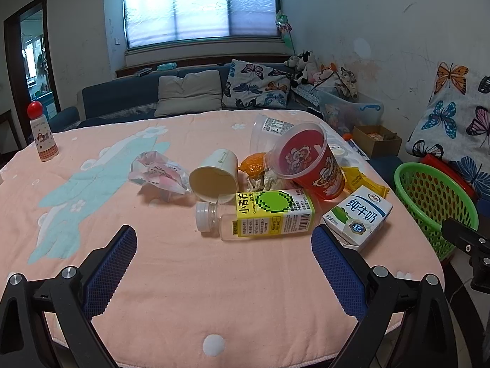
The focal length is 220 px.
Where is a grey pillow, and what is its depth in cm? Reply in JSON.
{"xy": [196, 93], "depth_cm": 189.1}
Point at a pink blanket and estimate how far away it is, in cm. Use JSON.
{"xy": [196, 305], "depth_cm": 19.9}
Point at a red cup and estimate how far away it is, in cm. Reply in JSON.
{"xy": [302, 157], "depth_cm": 32.4}
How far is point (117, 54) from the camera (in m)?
2.11
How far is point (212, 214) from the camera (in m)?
0.28
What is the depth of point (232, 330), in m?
0.17
